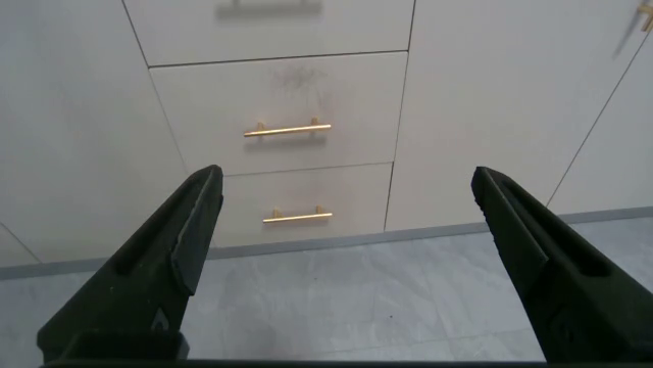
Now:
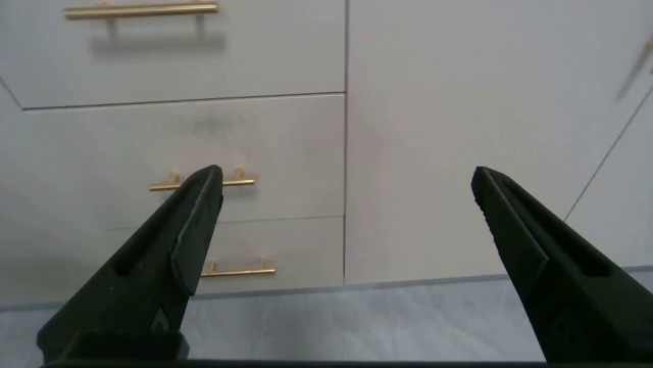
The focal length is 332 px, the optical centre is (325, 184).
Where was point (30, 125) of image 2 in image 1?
[152, 81]
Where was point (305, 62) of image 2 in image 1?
[381, 25]
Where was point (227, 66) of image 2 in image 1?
[320, 28]
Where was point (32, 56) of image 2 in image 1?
[171, 21]
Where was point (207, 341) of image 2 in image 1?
[263, 290]
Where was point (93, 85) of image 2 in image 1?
[212, 44]
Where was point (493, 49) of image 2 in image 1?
[522, 13]
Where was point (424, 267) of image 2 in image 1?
[452, 213]
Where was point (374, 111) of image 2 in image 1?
[428, 67]
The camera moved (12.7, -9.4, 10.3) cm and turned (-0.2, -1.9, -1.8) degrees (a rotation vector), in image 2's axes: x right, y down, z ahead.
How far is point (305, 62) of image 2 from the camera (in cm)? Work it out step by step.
In image 1: (381, 25)
Lens distortion: small
Without the rotation = (381, 25) rotated by (0.2, 1.9, 1.8) degrees = (398, 25)
Disparity in x = 398 - 305 = 93 px
Pixels from centre = 398 - 325 = 73 px
Depth = (focal length * move right - pixels from centre * move ahead) / disparity = (332 * 12.7 - 73 * 10.3) / 93 = (4216.4 - 751.9) / 93 = 3464.5 / 93 = 37.3 cm
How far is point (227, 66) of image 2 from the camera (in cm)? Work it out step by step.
In image 1: (320, 28)
Lens distortion: small
Without the rotation = (320, 28) rotated by (0.2, 1.9, 1.8) degrees = (336, 27)
Disparity in x = 336 - 227 = 109 px
Pixels from centre = 336 - 325 = 11 px
Depth = (focal length * move right - pixels from centre * move ahead) / disparity = (332 * 12.7 - 11 * 10.3) / 109 = (4216.4 - 113.3) / 109 = 4103.1 / 109 = 37.6 cm
